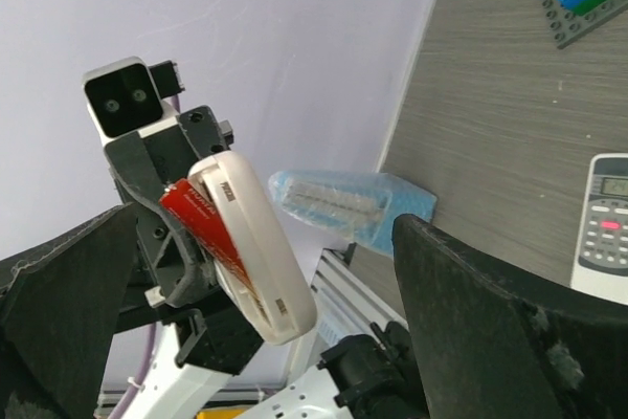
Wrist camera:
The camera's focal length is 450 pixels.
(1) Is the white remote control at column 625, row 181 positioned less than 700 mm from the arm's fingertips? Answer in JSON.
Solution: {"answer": true}
